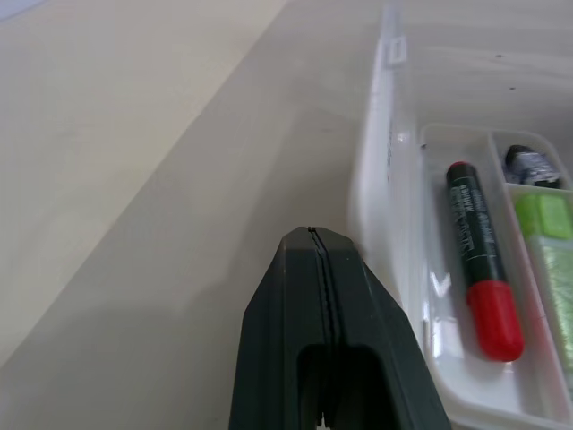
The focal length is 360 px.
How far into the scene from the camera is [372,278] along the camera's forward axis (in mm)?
69

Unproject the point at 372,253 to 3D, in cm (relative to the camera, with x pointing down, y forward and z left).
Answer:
(0.8, 7.9, -1.9)

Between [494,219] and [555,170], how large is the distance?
58 mm

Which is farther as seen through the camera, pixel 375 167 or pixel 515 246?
pixel 515 246

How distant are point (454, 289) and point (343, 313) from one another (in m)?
0.124

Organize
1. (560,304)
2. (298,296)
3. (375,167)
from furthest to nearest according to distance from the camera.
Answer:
(560,304)
(375,167)
(298,296)

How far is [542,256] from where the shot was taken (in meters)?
0.165

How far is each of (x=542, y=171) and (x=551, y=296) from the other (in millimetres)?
83

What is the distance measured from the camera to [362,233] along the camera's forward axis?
8.0cm

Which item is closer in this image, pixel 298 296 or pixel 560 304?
pixel 298 296

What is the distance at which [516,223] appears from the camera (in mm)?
178

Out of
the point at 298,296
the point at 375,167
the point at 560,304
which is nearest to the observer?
the point at 298,296

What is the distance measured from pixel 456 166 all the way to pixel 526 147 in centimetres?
5.6

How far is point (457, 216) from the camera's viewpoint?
180 mm

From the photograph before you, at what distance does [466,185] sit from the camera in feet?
0.613

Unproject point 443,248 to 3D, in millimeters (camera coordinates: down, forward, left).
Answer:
(16, 176, -79)

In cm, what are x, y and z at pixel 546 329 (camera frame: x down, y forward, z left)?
(4.7, 14.6, -10.9)

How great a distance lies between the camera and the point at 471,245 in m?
0.166

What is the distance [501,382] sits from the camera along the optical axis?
5.60 inches

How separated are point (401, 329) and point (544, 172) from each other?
193mm

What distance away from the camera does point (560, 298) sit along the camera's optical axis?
0.497ft
